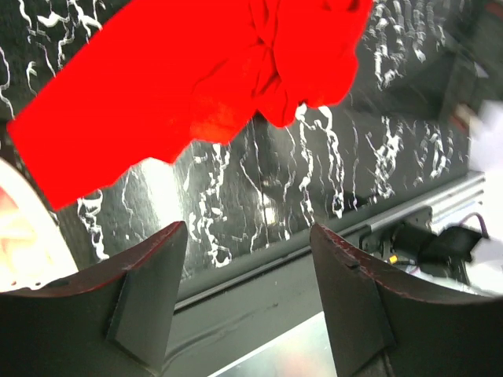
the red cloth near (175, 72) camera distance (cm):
33
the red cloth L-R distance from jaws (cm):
left by 8
